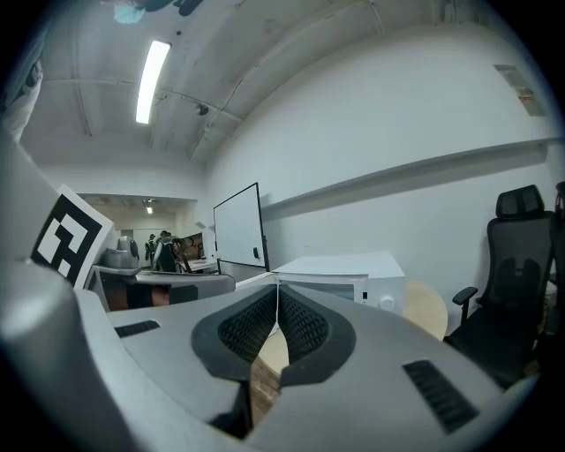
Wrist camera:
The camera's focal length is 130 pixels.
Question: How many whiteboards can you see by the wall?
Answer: There is one whiteboard by the wall.

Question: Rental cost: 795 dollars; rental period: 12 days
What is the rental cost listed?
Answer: The rental cost listed is 795 dollars.

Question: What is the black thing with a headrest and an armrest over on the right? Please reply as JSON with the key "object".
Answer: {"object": "office chair"}

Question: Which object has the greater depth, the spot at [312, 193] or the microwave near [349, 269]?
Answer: the spot at [312, 193]

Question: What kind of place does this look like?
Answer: An indoor office or lab space

